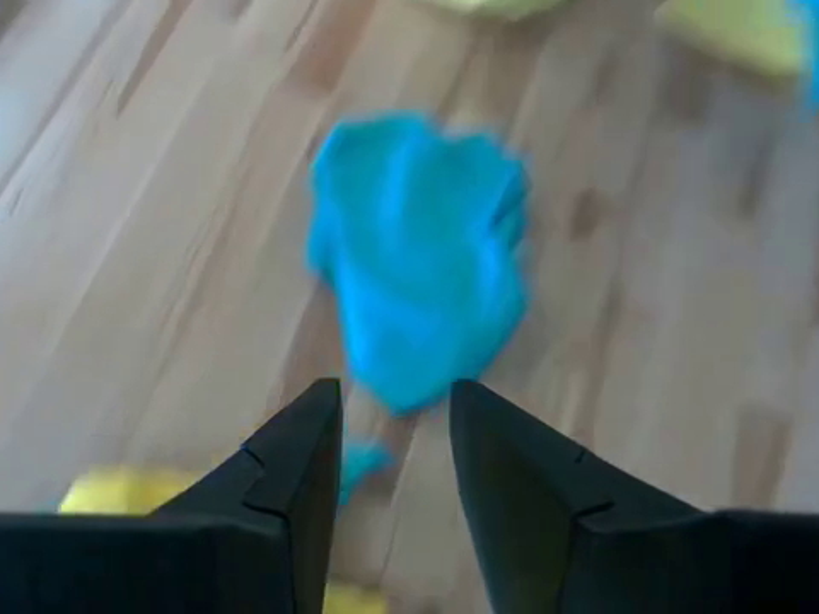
Operator: To put the cloth at 418,227 where the yellow towel at 111,492 is, should it go right or left in the photo?
Robot: Left
Operator: What vertical direction in the picture is the cloth at 418,227 from the yellow towel at 111,492, up or down?
Robot: Up
Operator: Does the width of the cloth at 418,227 exceed 5.6 cm? Return a boolean.
Robot: True
